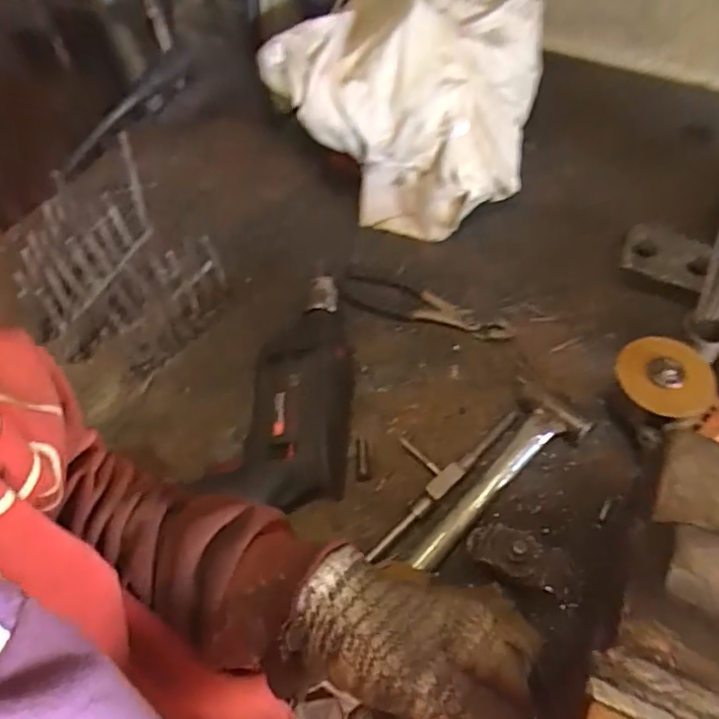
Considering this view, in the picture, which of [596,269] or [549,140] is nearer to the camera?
[596,269]

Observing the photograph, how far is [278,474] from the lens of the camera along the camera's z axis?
46.7 centimetres

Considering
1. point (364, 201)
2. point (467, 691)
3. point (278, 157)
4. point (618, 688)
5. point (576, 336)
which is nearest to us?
point (618, 688)

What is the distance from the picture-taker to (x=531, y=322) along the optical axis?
0.606m

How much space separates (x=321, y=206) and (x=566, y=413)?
0.384m

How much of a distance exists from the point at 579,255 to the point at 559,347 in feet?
0.396

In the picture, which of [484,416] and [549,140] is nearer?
[484,416]

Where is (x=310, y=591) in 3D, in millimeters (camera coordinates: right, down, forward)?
(-24, 118, 294)

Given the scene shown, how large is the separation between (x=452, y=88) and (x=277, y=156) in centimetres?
26.3

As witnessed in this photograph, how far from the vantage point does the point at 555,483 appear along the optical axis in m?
0.511

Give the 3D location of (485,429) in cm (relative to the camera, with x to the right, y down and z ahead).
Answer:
(12.3, 6.8, 54.4)

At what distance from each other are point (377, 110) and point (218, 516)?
445 mm

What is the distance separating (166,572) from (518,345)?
1.335 feet

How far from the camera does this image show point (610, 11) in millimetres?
802

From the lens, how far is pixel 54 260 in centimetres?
53.4

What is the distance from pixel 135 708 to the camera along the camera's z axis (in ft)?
0.668

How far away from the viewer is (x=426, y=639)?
0.278m

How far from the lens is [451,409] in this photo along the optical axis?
560 mm

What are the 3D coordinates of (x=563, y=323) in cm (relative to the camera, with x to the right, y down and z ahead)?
(22.1, -4.0, 60.2)

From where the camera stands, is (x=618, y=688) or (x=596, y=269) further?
(x=596, y=269)

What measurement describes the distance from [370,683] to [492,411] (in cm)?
32.6

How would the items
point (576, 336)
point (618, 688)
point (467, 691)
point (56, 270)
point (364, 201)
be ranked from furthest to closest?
point (364, 201)
point (576, 336)
point (56, 270)
point (467, 691)
point (618, 688)

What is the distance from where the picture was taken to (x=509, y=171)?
2.057 ft
